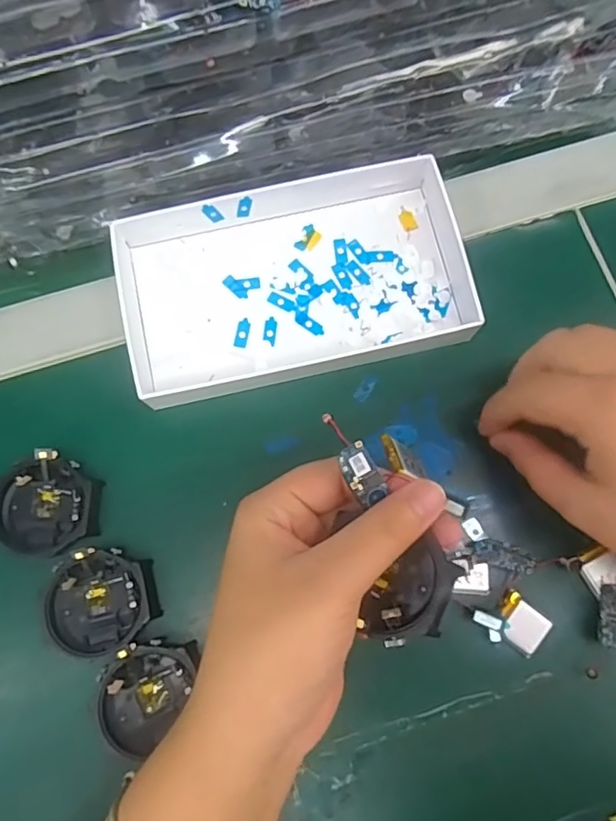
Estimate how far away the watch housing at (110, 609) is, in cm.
26.5
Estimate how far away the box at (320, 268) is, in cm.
29.7
